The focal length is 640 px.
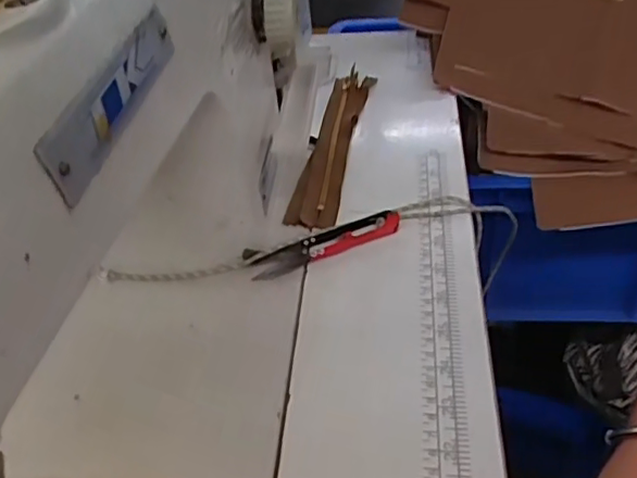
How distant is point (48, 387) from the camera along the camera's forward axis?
364mm

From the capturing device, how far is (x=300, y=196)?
454 millimetres

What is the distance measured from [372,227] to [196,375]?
0.155 meters

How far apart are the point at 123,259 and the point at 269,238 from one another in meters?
0.095

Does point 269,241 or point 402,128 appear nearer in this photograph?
point 269,241

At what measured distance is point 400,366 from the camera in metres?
0.353

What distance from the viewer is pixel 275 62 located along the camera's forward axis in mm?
464

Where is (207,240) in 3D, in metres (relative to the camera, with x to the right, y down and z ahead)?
(-0.070, 0.001, 0.399)

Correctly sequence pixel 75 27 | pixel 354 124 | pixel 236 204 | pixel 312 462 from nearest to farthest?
pixel 75 27, pixel 312 462, pixel 236 204, pixel 354 124

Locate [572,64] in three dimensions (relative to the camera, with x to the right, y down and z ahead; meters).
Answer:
(0.254, -0.175, 0.637)

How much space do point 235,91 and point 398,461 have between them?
21.8cm

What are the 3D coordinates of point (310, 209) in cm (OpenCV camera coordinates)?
(-0.6, -2.1, 44.7)

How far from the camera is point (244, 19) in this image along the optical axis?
377mm

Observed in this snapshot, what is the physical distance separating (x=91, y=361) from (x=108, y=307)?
0.042 m

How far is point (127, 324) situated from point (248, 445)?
0.120 metres

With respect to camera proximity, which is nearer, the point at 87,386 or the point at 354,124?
the point at 87,386

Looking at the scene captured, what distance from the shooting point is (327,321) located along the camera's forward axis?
369 mm

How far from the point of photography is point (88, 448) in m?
0.334

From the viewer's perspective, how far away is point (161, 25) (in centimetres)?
26.2

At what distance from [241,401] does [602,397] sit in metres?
0.539

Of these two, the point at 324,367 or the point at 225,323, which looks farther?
the point at 225,323

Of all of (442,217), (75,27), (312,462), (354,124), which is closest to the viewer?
(75,27)

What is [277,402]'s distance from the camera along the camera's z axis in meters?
0.347
